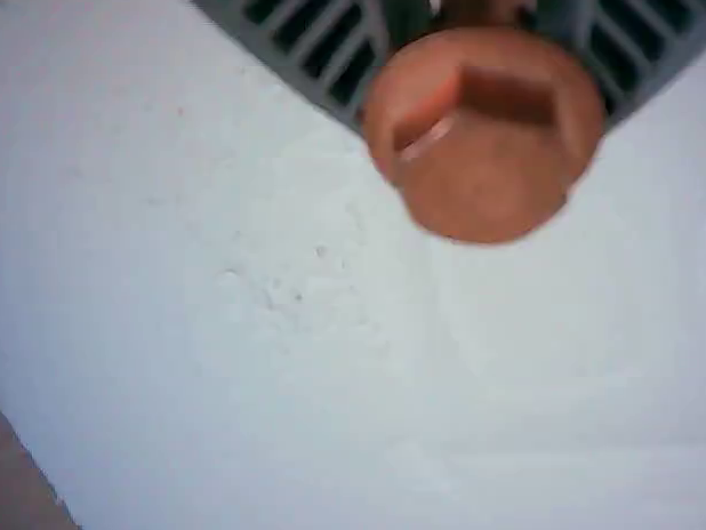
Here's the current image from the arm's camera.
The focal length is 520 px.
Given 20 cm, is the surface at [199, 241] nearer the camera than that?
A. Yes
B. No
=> B.
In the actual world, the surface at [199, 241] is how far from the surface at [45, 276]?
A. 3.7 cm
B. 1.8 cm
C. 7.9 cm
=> C.
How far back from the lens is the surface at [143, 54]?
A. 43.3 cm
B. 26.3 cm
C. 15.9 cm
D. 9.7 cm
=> B.
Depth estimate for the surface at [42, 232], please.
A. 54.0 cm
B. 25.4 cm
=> B.
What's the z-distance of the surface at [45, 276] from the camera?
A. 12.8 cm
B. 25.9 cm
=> B.
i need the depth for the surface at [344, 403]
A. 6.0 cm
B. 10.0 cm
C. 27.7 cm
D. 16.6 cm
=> C.
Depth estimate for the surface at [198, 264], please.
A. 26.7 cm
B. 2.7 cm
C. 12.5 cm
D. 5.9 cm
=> A.
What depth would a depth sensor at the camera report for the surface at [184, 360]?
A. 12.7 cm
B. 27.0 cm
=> B.
